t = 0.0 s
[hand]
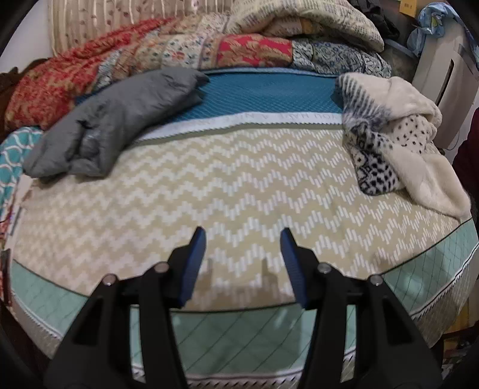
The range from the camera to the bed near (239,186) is 0.25 metres.
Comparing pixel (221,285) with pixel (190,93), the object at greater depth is pixel (190,93).
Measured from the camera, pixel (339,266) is 0.18 metres away.
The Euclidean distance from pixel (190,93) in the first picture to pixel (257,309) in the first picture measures 0.39 metres.
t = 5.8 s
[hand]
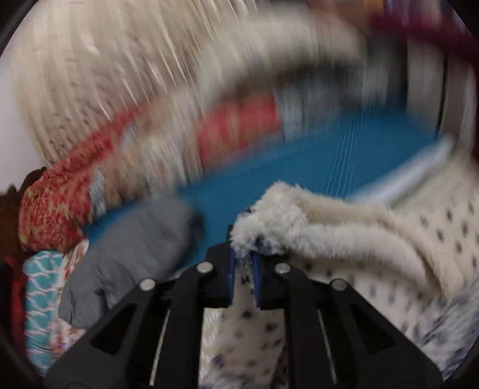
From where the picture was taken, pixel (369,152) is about 0.35 metres away.
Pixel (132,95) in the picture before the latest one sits 0.30 metres from the camera.
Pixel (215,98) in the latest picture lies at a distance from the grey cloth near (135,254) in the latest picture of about 0.47 metres.
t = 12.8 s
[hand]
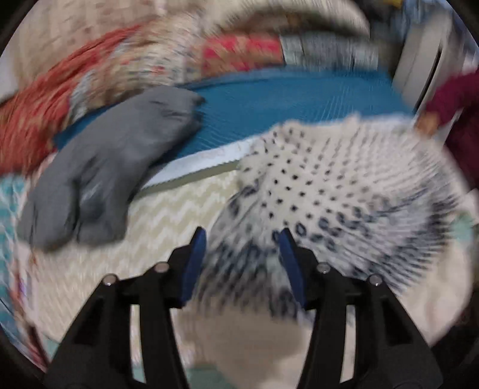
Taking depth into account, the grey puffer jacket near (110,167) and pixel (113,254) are 0.13 metres apart.
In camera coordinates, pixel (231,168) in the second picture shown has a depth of 0.48 metres.
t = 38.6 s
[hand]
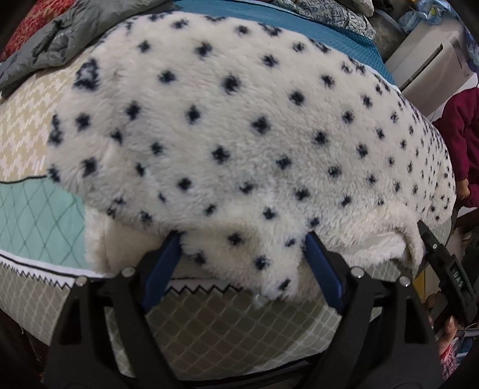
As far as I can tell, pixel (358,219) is 0.11 metres from the camera.
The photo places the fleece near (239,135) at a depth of 0.09 metres.
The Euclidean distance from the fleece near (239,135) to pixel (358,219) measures 0.10 metres.
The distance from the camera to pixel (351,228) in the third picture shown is 0.21 metres.
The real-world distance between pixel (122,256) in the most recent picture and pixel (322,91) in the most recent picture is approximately 0.15 metres.
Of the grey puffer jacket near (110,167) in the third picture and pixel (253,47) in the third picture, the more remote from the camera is pixel (253,47) in the third picture.
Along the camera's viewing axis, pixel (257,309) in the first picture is 0.16 metres out.
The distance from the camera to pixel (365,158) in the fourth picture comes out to 0.10 metres.
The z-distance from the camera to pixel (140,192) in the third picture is 0.29 metres.
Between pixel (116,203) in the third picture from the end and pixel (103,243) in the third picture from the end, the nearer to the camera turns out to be pixel (103,243) in the third picture from the end.
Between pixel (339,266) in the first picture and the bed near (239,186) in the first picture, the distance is 0.16 metres.
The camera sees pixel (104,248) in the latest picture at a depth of 0.09 metres.
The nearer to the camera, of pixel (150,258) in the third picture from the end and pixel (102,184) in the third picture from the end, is pixel (150,258) in the third picture from the end.
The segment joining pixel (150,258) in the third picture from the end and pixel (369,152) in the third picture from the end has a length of 0.51 metres.
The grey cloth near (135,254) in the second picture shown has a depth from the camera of 0.29 metres.
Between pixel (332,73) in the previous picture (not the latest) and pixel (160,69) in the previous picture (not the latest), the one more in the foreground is pixel (160,69) in the previous picture (not the latest).
